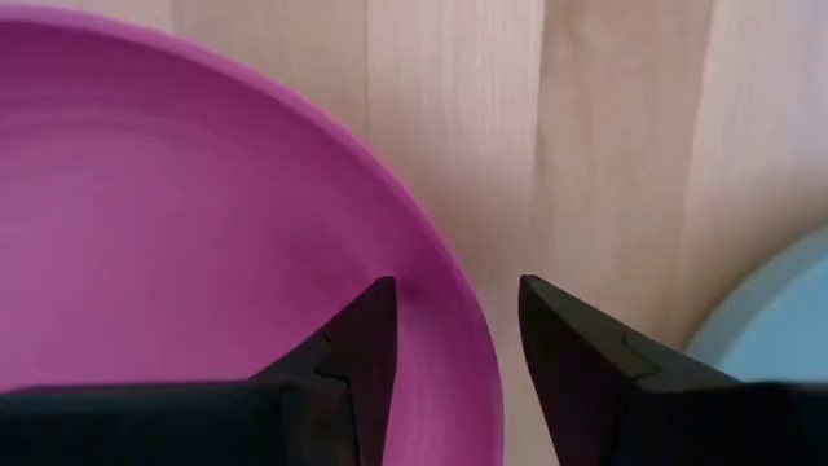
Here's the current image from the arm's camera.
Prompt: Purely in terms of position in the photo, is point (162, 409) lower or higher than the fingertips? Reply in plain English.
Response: In the photo, point (162, 409) appears lower than the fingertips.

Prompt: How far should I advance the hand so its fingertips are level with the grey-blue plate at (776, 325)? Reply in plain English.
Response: About 1.1 cm along the axis.

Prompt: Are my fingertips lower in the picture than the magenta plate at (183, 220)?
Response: Yes.

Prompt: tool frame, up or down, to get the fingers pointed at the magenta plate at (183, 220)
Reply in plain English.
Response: Move up.

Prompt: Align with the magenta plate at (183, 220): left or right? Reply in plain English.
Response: My answer: left.

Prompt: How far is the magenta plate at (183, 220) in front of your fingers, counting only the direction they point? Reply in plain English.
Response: Roughly 0.9 cm ahead of the tips.

